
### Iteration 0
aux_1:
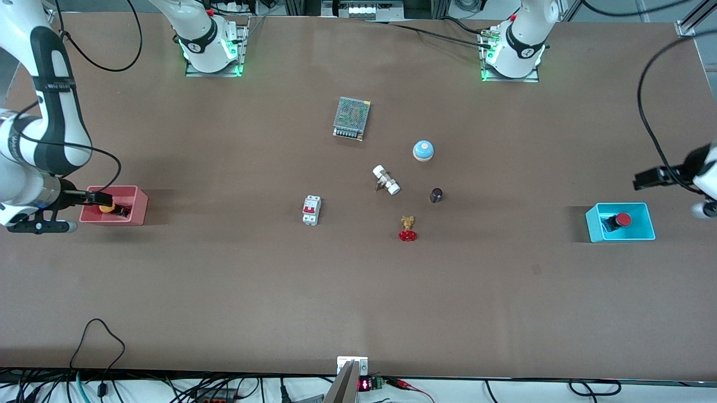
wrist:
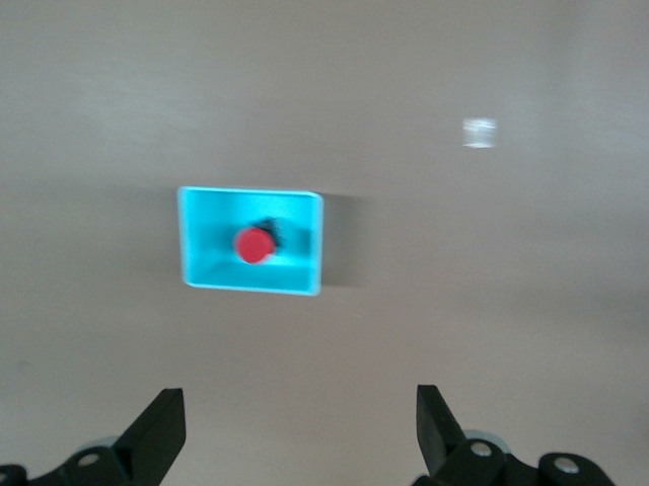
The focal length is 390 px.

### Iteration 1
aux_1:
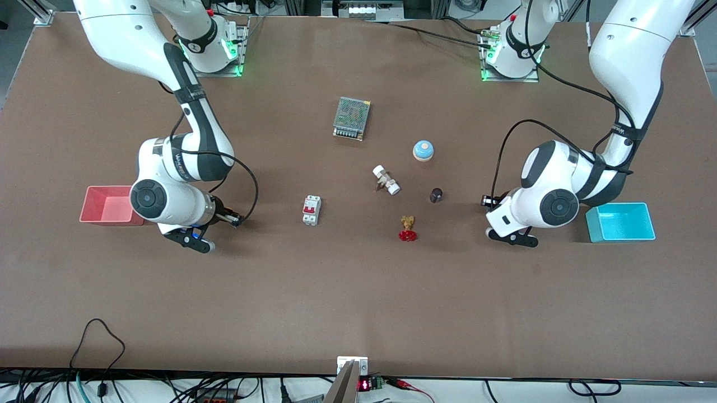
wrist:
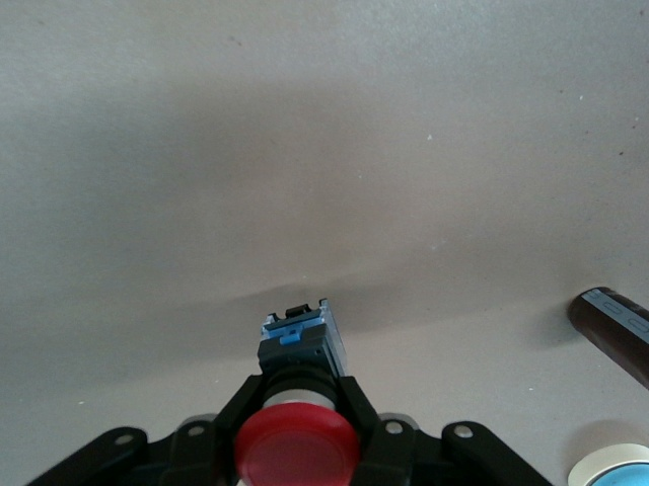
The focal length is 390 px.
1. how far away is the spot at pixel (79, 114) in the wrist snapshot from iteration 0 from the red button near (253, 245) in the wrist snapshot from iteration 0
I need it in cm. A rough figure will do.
27 cm
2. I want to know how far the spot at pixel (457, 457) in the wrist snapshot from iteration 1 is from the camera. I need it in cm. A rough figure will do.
10 cm
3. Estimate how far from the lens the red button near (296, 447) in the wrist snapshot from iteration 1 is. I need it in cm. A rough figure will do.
11 cm
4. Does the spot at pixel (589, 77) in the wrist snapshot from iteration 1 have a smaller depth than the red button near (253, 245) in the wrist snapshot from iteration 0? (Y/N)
Y
